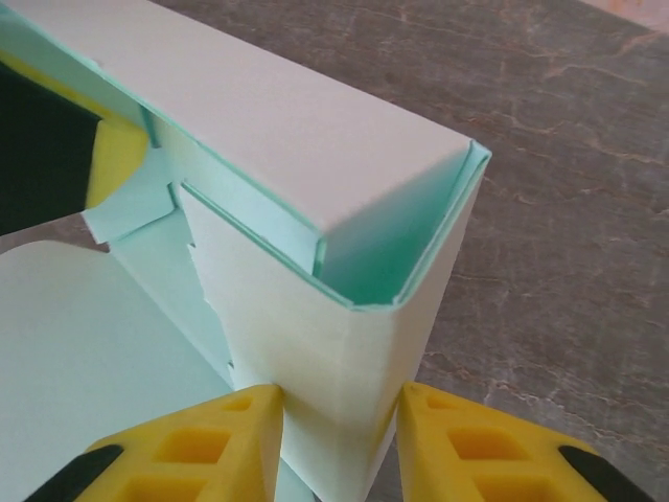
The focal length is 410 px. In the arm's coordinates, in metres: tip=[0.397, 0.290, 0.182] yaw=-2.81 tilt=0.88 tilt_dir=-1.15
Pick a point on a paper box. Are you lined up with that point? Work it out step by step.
Paper box: at (294, 136)
Going straight down, the gripper lands at: (340, 401)
Error right in the picture: about -0.003 m
Error up in the picture: about 0.038 m
Picture right, in the arm's axes = (cos(yaw), sin(yaw)) = (cos(-2.81), sin(-2.81)) = (-0.946, -0.326)
Picture up, in the arm's axes = (-sin(yaw), cos(yaw)) = (0.326, -0.946)
Move = error right * picture right + error up * picture up = -0.003 * (-0.946, -0.326) + 0.038 * (0.326, -0.946) = (0.015, -0.035) m
New position = tip + move = (0.397, 0.290) + (0.015, -0.035) = (0.412, 0.255) m
Length of the move = sqrt(0.015^2 + (-0.035)^2) = 0.038 m
Lined up (within 0.02 m)? 0.038 >= 0.02, so no
